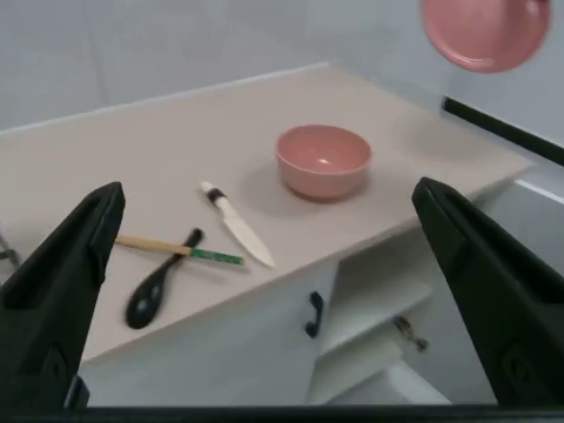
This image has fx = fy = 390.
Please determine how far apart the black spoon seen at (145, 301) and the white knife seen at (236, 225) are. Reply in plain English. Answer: My estimate is 175 mm.
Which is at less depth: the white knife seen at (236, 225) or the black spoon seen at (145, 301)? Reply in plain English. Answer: The closer one is the black spoon.
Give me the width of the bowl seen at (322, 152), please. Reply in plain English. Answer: 142 mm
